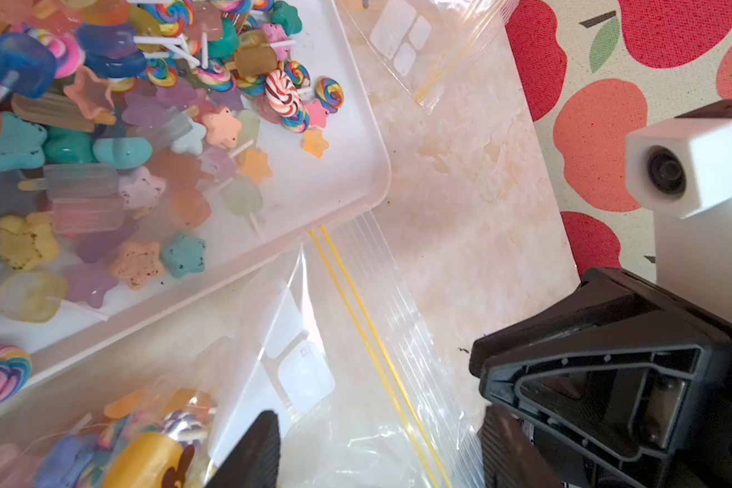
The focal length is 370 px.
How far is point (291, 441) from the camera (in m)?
0.235
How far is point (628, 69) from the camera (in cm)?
51.6
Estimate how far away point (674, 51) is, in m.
0.478
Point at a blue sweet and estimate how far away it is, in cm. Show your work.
Location: (14, 150)
Endpoints: (5, 170), (27, 122)
Size in pixels = √((27 - 5)² + (170 - 122)²) = 53 px
Physical size ≈ 2.1 cm
Depth = focal length × physical size / size in pixels = 370 × 2.1 / 53 = 14.7 cm
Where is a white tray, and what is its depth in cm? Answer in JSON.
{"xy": [317, 191], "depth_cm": 27.6}
